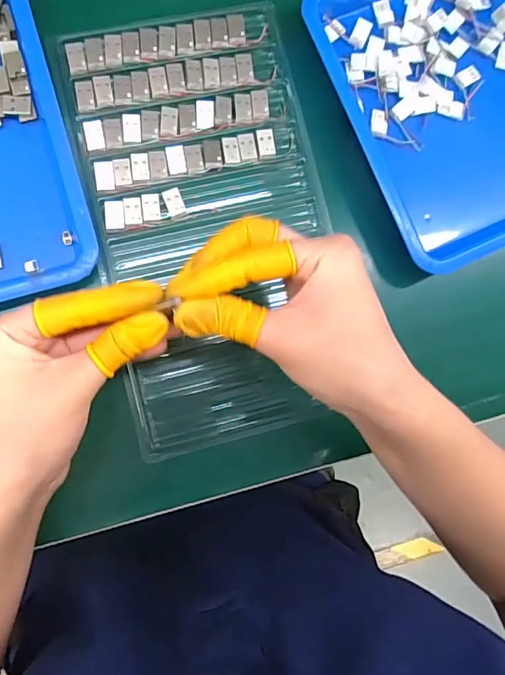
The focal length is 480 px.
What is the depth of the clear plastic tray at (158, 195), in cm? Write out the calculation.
Edge pixels: (167, 18), (260, 434)
Physical size ≈ 29.1 cm
Apparent size = √((260 − 167)² + (434 − 18)²) = 426 px
Depth = focal length × physical size / apparent size = 480 × 29.1 / 426 = 32.8 cm
